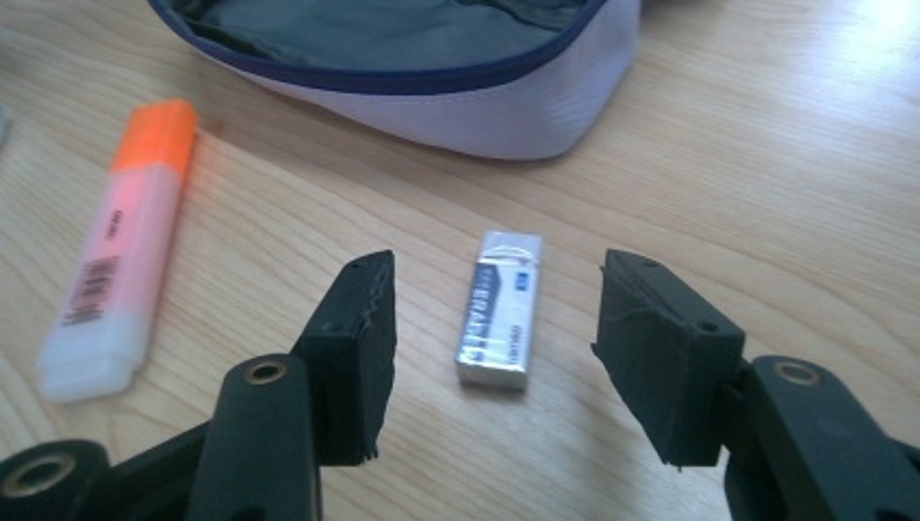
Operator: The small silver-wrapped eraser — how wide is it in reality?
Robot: The width across the small silver-wrapped eraser works out to 17 millimetres.
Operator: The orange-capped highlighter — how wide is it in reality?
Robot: A gripper closing on the orange-capped highlighter needs an opening of about 25 millimetres.
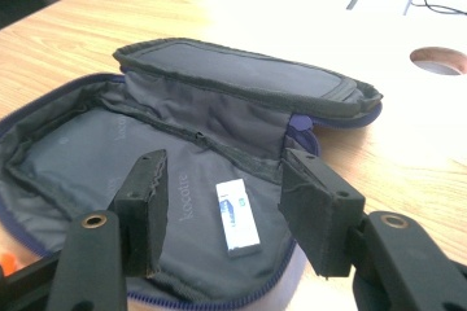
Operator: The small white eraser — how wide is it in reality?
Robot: The width across the small white eraser works out to 16 millimetres.
